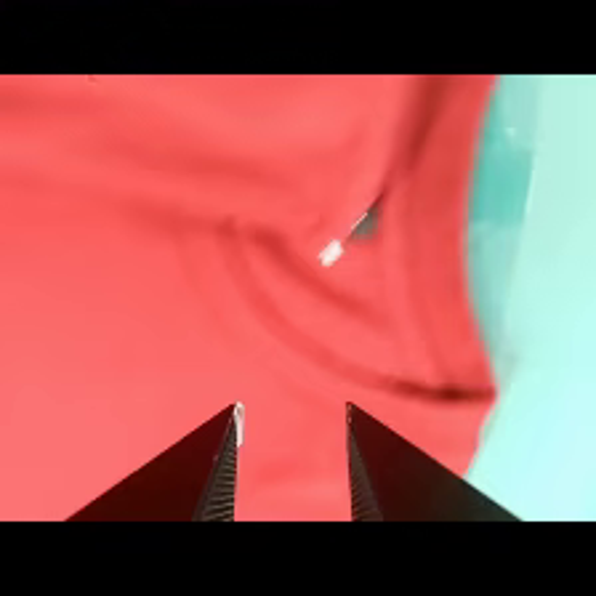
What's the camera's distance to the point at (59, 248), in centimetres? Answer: approximately 25.8 centimetres
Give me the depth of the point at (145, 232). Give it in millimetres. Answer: approximately 249 millimetres
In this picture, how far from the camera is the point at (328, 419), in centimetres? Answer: approximately 27.7 centimetres
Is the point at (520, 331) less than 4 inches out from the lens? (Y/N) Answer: N
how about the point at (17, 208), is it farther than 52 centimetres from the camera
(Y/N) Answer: N
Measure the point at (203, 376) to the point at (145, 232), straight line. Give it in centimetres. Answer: approximately 7.0 centimetres
